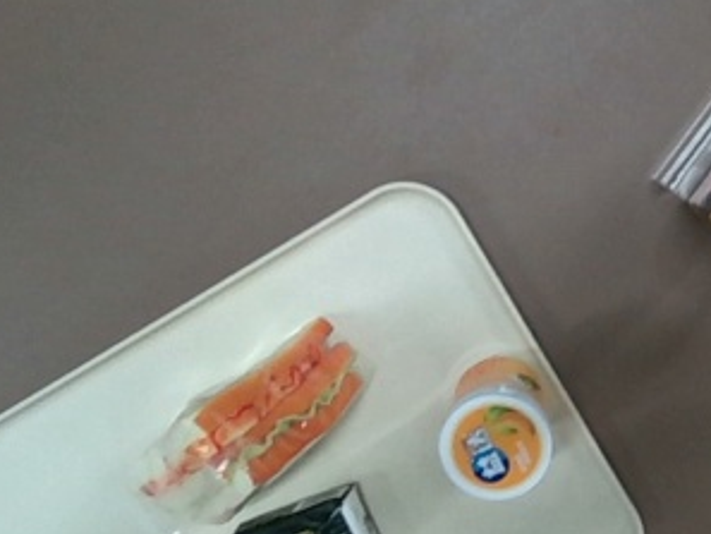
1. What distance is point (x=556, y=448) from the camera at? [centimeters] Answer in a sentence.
From the lens, point (x=556, y=448) is about 51.5 cm away.
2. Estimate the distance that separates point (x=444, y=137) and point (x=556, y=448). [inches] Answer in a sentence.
The vector from point (x=444, y=137) to point (x=556, y=448) has a length of 7.4 in.
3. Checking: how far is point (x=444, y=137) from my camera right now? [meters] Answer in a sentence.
From the viewpoint of this photo, point (x=444, y=137) is 0.505 m away.
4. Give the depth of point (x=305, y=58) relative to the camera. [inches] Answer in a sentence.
Point (x=305, y=58) sits 20.2 in from the camera.
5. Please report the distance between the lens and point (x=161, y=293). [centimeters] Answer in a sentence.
Point (x=161, y=293) has a depth from the camera of 54.7 cm.
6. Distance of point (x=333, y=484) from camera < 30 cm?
No
